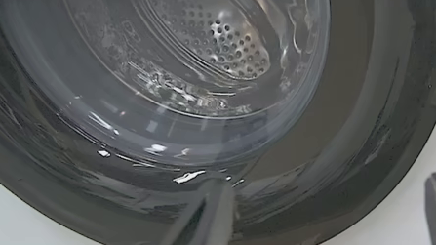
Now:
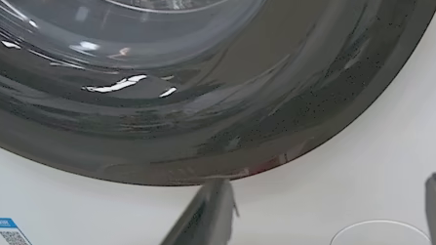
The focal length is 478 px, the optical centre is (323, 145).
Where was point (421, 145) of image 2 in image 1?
[421, 240]
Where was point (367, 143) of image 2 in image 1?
[374, 236]
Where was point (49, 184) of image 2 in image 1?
out of view
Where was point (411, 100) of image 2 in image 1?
[412, 201]
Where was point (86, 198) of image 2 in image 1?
out of view
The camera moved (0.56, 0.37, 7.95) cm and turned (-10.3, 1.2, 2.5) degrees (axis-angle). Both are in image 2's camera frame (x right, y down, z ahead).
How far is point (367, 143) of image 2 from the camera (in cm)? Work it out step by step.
Same point in image 1: (374, 236)
Lens distortion: small
Corrected for the turn = (374, 236) rotated by (10.3, -1.2, -2.5) degrees = (365, 147)
Disparity in y = 147 - 143 = 4 px, too small to triangulate
Depth by eye ≈ 42.7 cm
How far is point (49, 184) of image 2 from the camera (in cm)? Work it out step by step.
Same point in image 1: out of view, so can't triangulate
Depth by eye ≈ 47.7 cm
